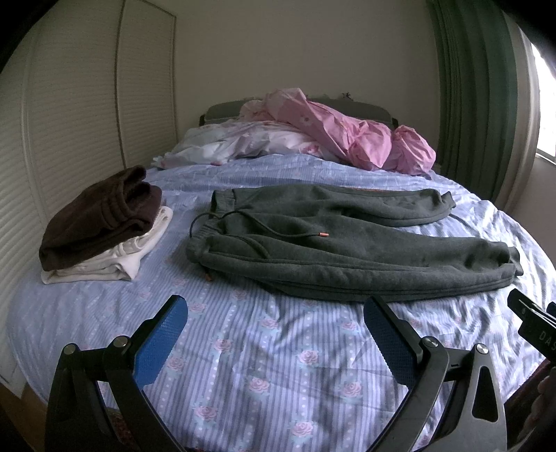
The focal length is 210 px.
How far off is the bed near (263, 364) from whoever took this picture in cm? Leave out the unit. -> 21.0
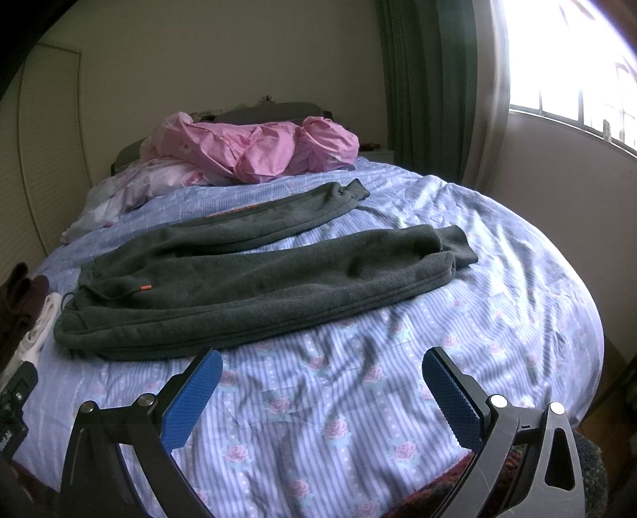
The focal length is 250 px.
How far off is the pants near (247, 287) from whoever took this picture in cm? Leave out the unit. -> 33.0
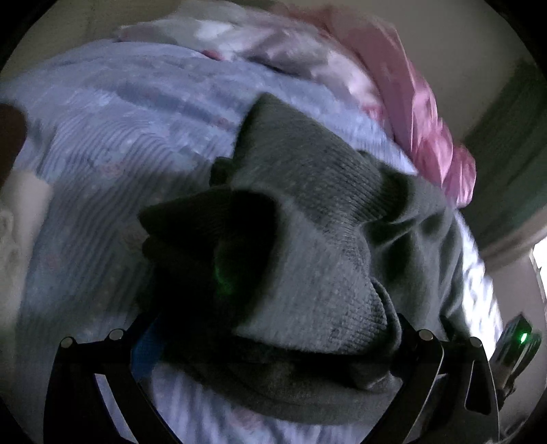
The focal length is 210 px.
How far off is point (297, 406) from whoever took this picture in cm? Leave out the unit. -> 7.2
